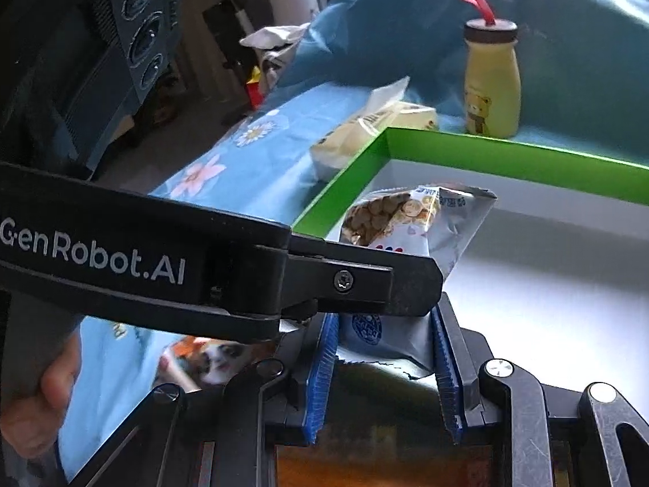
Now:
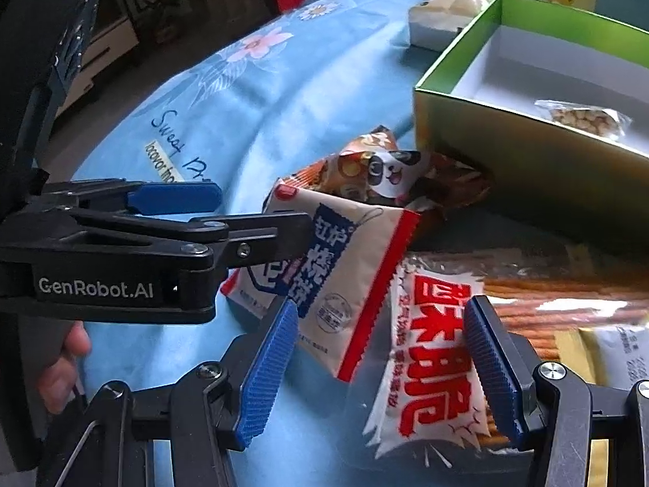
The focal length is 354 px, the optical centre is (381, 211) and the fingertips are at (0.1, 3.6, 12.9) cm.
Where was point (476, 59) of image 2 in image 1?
[359, 198]
